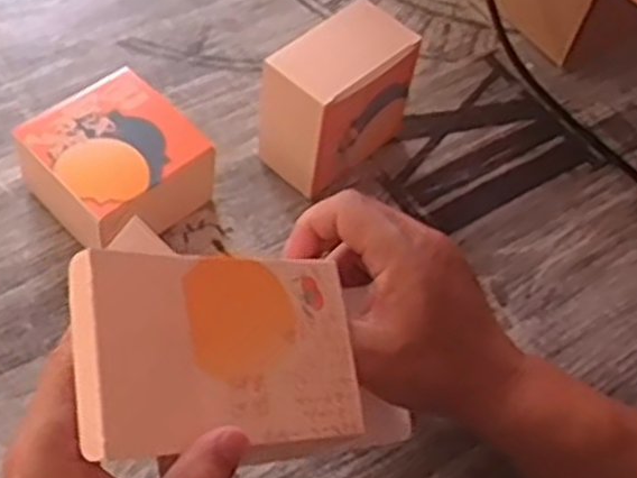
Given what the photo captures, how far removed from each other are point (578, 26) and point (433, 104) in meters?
0.11

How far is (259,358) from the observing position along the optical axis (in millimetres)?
400

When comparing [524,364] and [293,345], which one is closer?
[293,345]

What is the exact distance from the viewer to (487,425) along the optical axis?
437 mm

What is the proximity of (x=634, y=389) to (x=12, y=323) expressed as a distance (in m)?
0.36

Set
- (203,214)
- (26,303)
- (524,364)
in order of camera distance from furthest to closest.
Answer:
(203,214), (26,303), (524,364)

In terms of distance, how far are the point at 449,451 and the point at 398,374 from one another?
0.10 m

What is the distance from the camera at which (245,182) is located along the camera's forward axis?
589 millimetres

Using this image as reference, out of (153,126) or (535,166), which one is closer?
(153,126)

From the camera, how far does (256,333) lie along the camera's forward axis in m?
0.40

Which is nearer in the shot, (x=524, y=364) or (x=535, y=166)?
(x=524, y=364)

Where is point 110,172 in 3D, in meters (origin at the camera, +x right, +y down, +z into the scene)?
(-0.120, -0.039, 0.513)

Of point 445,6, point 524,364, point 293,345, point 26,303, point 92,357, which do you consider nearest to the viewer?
point 92,357

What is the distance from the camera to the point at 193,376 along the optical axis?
376 mm

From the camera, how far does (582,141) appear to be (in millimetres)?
639

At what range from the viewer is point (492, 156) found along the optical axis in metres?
0.62

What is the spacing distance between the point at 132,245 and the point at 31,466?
10.6 centimetres

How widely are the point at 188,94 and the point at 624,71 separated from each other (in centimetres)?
32.1

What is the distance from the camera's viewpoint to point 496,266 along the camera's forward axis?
0.58m

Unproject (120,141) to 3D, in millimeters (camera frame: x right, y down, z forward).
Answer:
(-117, -57, 526)

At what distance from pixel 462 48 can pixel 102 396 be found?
43.9cm

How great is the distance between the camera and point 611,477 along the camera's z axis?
425 mm

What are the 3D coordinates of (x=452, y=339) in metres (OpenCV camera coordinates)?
(0.062, 0.047, 0.421)
